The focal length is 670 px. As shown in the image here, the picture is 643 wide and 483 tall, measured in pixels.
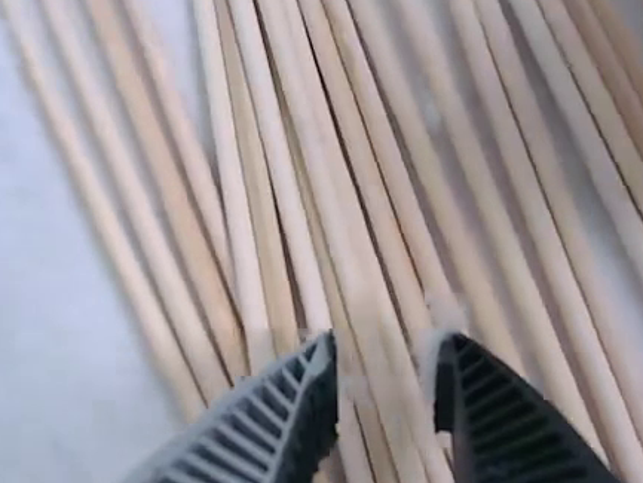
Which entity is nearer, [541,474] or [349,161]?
[541,474]

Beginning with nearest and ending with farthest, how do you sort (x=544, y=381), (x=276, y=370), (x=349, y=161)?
(x=276, y=370), (x=544, y=381), (x=349, y=161)

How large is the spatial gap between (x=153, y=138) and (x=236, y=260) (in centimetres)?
3.9

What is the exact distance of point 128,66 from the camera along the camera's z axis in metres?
0.17

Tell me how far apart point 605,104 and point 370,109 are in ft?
0.18

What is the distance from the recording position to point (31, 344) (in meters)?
0.16

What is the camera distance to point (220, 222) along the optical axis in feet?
0.53

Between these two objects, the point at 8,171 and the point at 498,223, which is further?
the point at 8,171

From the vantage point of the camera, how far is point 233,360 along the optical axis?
153 millimetres

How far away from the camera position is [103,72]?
0.18 m

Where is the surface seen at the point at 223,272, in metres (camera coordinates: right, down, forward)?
(-0.023, 0.007, 0.160)

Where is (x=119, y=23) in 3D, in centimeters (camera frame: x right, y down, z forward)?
(-5.2, -5.7, 17.9)

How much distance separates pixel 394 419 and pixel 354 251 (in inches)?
1.49

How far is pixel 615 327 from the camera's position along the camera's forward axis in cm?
13.9

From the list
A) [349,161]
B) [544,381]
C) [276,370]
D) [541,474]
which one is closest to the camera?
[541,474]

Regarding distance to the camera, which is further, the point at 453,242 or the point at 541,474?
the point at 453,242

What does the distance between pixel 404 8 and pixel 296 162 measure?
0.05m

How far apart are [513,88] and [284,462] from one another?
10.2 centimetres

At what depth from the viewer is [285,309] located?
0.15m

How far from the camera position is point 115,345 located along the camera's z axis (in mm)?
160

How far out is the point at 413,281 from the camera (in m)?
0.15

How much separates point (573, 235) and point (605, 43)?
4.7 centimetres

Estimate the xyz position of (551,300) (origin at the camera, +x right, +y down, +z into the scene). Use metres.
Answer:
(0.051, 0.013, 0.144)
